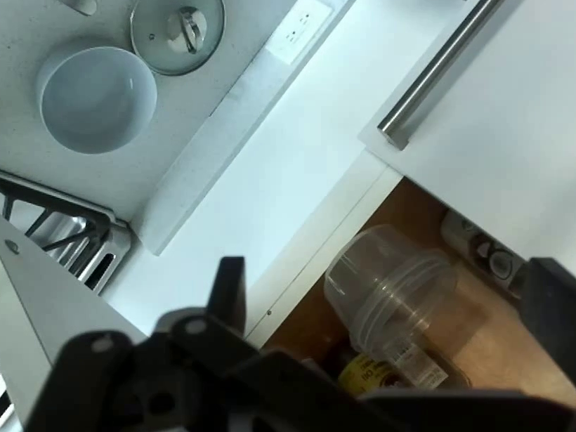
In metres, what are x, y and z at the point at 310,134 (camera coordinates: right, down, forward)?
(0.039, -0.143, 0.903)

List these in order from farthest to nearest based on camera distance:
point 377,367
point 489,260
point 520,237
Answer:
point 377,367 > point 489,260 > point 520,237

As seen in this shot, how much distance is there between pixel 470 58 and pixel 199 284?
0.65 m

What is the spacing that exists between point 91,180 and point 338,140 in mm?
449

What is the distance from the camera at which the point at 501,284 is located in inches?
20.78

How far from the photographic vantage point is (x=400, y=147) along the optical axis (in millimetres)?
442

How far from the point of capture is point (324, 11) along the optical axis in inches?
36.99

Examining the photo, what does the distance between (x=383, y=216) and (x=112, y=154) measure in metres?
0.61

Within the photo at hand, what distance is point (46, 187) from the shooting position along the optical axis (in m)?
0.87

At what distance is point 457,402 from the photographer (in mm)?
93

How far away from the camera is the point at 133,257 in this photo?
1040 millimetres

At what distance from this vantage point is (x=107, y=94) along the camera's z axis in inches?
33.12

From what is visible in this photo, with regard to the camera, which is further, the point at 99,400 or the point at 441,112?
the point at 441,112

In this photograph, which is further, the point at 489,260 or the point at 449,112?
the point at 489,260

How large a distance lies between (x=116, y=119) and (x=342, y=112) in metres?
0.38

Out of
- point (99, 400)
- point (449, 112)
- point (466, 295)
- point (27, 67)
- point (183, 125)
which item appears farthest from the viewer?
point (183, 125)

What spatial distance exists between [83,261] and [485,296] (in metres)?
0.71

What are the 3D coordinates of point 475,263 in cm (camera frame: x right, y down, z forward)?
(19.9, 5.0, 54.5)

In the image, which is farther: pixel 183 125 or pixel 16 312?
pixel 183 125

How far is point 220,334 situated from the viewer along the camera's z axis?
4.39 inches

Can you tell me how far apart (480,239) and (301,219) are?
38.2 cm

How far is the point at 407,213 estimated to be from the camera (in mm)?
501

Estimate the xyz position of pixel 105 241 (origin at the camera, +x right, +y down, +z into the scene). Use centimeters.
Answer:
(-34.9, 4.8, 97.9)
